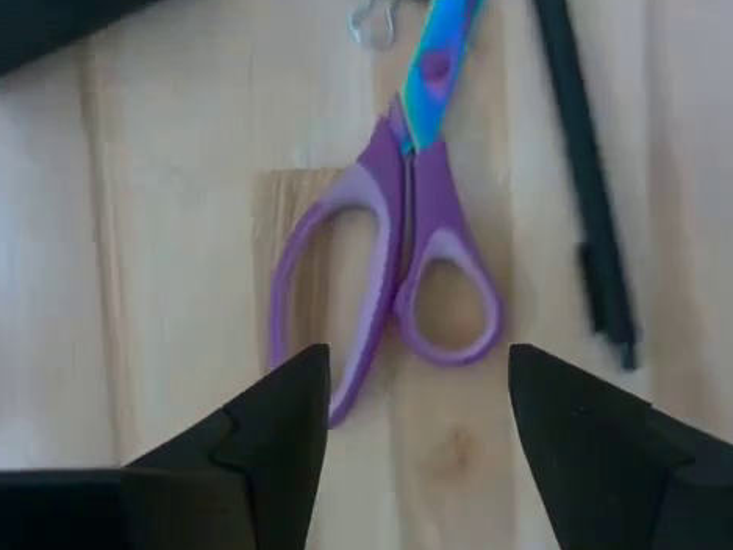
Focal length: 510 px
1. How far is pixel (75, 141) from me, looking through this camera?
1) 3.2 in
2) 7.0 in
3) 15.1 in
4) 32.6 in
2
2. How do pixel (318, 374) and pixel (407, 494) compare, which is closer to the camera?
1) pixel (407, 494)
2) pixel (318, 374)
2
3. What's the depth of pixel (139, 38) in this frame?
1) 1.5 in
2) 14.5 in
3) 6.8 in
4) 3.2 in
3
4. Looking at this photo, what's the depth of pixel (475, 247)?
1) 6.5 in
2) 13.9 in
1
